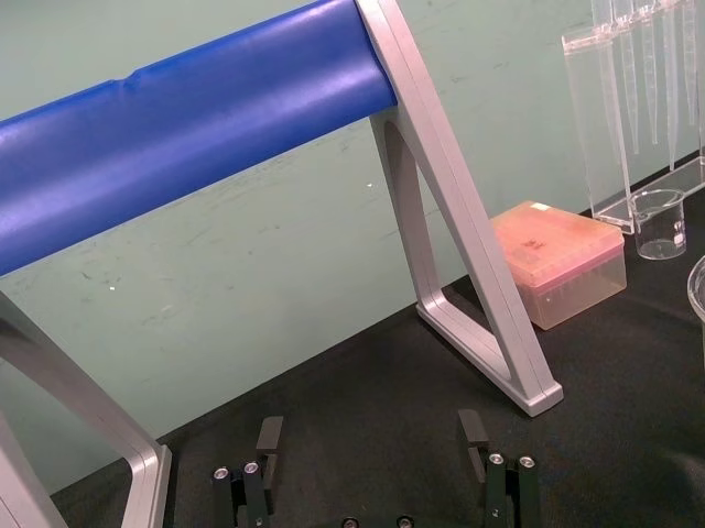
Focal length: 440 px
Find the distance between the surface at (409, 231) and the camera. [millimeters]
327mm
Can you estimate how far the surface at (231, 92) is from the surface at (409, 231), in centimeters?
16.0cm
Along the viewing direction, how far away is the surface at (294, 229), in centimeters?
63.2cm
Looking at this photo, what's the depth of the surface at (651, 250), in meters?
0.319m
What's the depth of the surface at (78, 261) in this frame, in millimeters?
576mm
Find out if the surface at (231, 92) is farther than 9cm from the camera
yes
